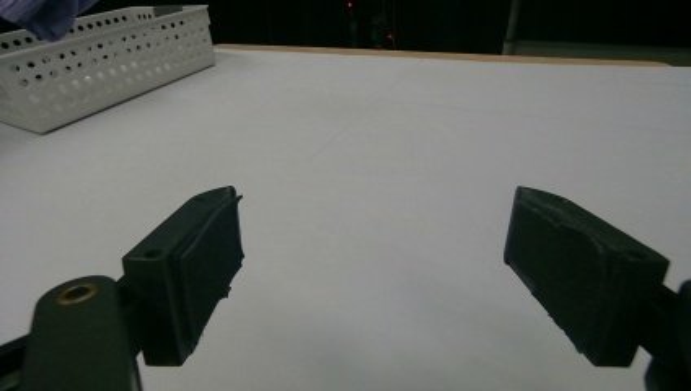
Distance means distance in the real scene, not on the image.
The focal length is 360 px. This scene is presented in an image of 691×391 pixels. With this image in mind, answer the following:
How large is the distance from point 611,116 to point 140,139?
1.423ft

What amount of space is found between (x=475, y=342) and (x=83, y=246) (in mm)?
239

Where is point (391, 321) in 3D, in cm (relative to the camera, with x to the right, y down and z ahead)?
(2.2, 5.8, 16.3)

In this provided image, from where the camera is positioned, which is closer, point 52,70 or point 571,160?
point 571,160

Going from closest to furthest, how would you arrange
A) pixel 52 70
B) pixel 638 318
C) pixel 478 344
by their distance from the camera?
pixel 638 318, pixel 478 344, pixel 52 70

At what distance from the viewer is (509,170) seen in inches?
9.85

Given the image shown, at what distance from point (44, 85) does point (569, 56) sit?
64.15 inches

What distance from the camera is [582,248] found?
0.073m

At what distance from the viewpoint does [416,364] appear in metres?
0.146

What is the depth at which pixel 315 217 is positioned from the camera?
229mm

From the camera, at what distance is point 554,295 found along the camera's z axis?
8.1 centimetres

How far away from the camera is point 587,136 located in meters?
0.275

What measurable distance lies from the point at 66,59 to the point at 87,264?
303 millimetres

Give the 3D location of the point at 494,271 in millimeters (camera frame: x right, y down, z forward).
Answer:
(76, 39, 180)

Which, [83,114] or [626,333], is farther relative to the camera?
[83,114]

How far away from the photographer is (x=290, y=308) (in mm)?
174

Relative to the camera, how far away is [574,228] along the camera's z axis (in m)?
0.075

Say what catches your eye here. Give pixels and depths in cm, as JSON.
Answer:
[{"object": "basket", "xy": [98, 56], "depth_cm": 41.5}]
